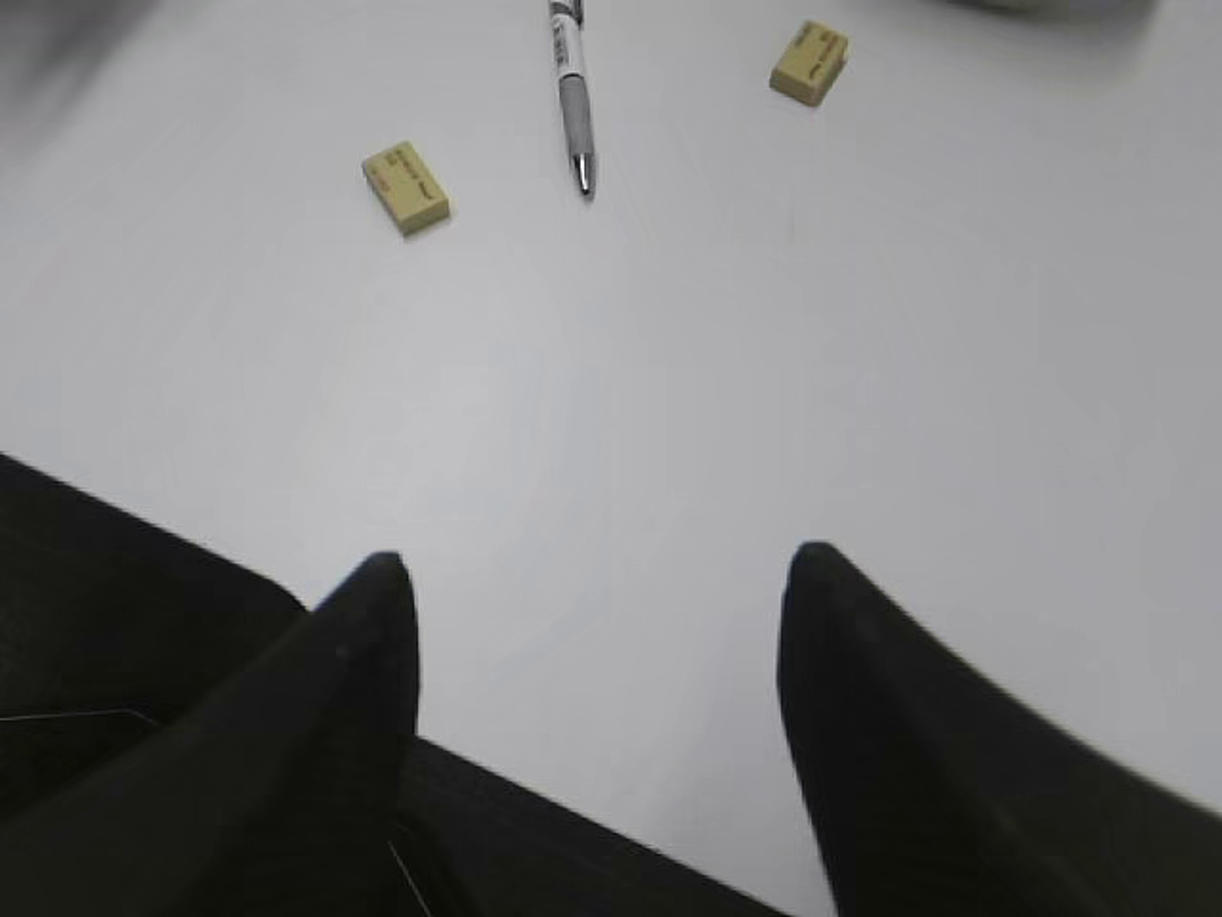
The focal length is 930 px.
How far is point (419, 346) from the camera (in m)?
0.349
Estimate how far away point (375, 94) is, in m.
0.390
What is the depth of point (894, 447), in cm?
34.4
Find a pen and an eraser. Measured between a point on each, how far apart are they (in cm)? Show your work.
Pen: at (575, 90), depth ≈ 38.4 cm
Eraser: at (405, 186), depth ≈ 36.2 cm
Gap in the image plane ≈ 7.8 cm
Depth gap = 38.4 − 36.2 = 2.2 cm
Straight-line distance = √(gap in the image plane² + depth gap²) = √(7.8² + 2.2²) = 8.1 cm
